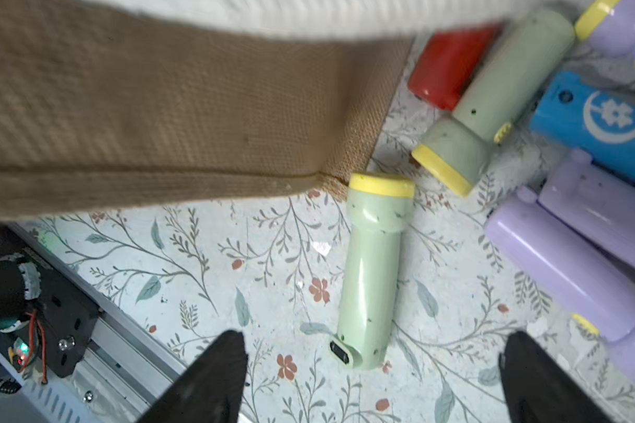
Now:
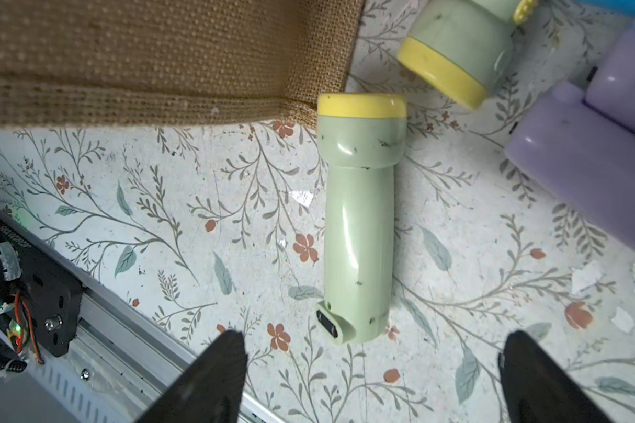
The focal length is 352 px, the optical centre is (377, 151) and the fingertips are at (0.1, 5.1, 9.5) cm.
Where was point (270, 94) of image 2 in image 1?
[316, 171]
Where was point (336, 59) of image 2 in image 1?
[363, 147]
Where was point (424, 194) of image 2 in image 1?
[420, 254]
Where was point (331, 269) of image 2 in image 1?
[347, 306]
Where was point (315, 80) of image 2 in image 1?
[345, 161]
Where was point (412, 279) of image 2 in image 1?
[405, 322]
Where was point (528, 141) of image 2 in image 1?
[500, 225]
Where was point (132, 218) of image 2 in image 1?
[162, 252]
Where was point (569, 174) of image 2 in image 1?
[527, 250]
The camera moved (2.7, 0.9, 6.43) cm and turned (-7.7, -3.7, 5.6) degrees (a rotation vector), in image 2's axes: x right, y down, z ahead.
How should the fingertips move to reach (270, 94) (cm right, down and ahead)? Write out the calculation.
In image 1: (316, 171)
Lens distortion: small
Without the rotation = (316, 171) rotated by (7.7, 3.7, -5.6) degrees = (339, 128)
Shift in x = 339 − 270 = 69 px
Pixels from centre = 339 − 377 = -38 px
Depth = (focal length × move right − pixels from centre × move ahead) ÷ shift = (352 × 2.7 − (-38) × 6.43) ÷ 69 = (950.4 − (-244.34)) ÷ 69 = 1194.74 ÷ 69 = 17.3 cm
Right of the camera ≈ -5.2 cm
Down from the camera ≈ -2.6 cm
From the fingertips = (right, down, depth) − fingertips = (-5.2, -2.6, 17.3) − (0.1, 5.1, 9.5) = (-5.3, -7.7, 7.8) cm
Would closing now pinch that exact spot? no
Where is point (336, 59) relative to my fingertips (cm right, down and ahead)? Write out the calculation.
In image 1: (363, 147)
Lens distortion: small
Without the rotation = (363, 147) rotated by (7.7, 3.7, -5.6) degrees = (383, 100)
Shift in x = 383 − 336 = 47 px
Pixels from centre = 383 − 377 = 6 px
Depth = (focal length × move right − pixels from centre × move ahead) ÷ shift = (352 × 2.7 − 6 × 6.43) ÷ 47 = (950.4 − 38.58) ÷ 47 = 911.82 ÷ 47 = 19.4 cm
Right of the camera ≈ -2.2 cm
Down from the camera ≈ -4.7 cm
From the fingertips = (right, down, depth) − fingertips = (-2.2, -4.7, 19.4) − (0.1, 5.1, 9.5) = (-2.3, -9.8, 9.9) cm
Would closing now pinch that exact spot? no
